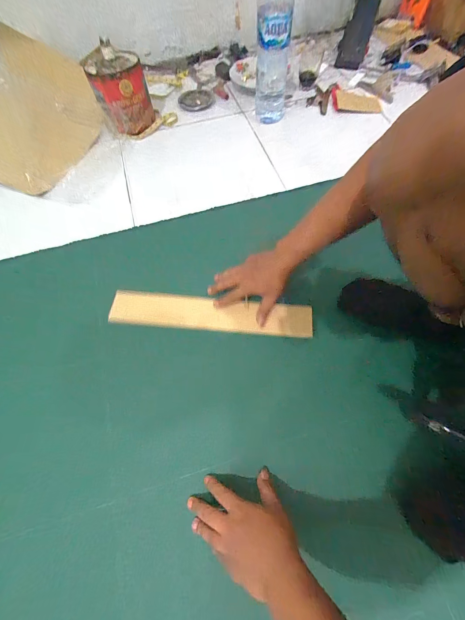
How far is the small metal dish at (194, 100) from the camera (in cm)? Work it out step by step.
Opposite edges: (178, 104), (214, 97)
True size ≈ 12.1 cm
Size in the image = √((214 - 178)² + (104 - 97)²) = 37 px
Focal length ≈ 260 px
Distance from the camera = focal length · true size / size in the image = 260 · 12.1 / 37 = 85.0 cm
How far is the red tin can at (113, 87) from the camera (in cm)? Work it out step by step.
Opposite edges: (100, 39), (143, 132)
True size ≈ 28.8 cm
Size in the image = √((143 - 100)² + (132 - 39)²) = 102 px
Distance from the camera = focal length · true size / size in the image = 260 · 28.8 / 102 = 73.4 cm
